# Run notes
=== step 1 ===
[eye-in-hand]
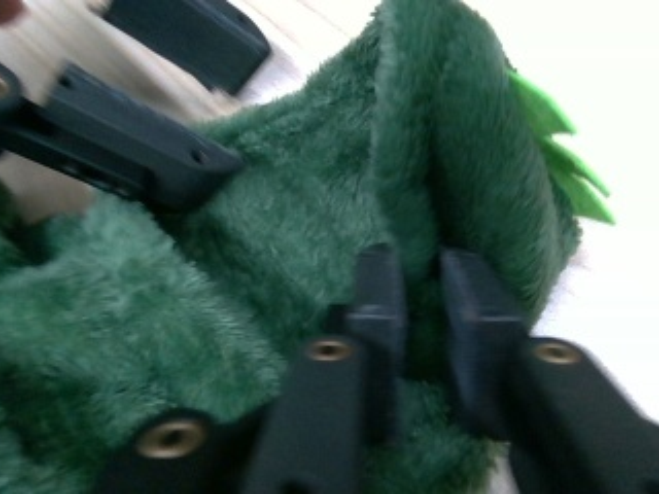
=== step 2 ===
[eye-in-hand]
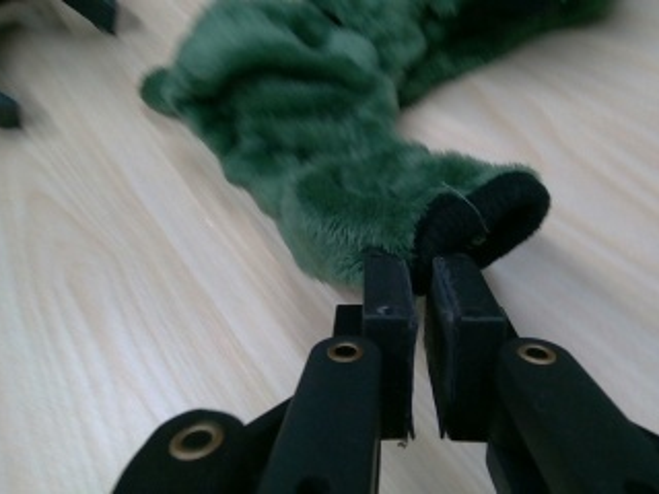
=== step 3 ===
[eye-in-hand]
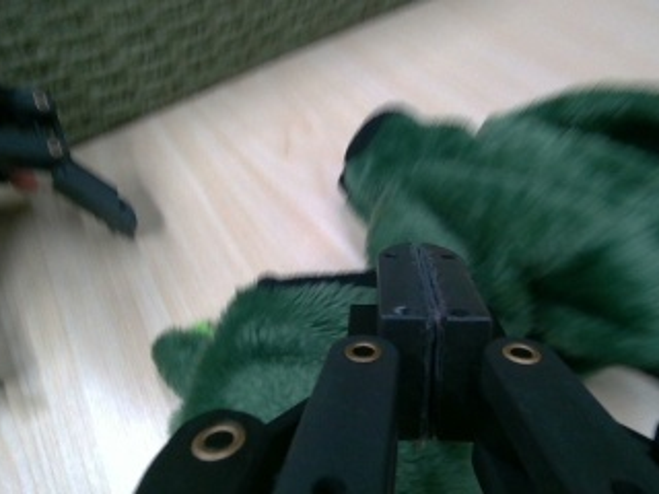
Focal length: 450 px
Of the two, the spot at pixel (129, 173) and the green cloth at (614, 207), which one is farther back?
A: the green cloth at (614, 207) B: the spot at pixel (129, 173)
B
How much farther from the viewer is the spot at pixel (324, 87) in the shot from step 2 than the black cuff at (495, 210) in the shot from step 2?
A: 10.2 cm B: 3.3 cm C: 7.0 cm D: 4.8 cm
C
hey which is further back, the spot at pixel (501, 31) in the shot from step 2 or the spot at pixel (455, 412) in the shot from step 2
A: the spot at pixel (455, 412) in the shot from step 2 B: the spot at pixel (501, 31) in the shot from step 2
B
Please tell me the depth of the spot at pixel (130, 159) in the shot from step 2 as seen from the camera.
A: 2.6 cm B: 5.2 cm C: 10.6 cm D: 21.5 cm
D
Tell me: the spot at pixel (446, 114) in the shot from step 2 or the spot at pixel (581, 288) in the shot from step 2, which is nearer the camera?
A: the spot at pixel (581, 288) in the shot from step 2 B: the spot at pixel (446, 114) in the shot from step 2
A
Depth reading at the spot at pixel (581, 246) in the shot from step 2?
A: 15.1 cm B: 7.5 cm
A
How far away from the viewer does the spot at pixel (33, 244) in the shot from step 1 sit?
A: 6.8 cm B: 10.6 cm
B
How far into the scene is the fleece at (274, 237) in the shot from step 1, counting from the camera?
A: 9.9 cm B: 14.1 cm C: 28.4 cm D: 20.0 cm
A
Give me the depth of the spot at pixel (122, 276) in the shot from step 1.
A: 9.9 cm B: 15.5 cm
A
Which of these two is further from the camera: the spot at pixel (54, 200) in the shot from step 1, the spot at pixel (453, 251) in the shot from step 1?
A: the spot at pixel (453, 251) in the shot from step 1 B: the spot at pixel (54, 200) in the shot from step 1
B
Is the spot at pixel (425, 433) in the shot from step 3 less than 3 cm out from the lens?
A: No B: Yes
A
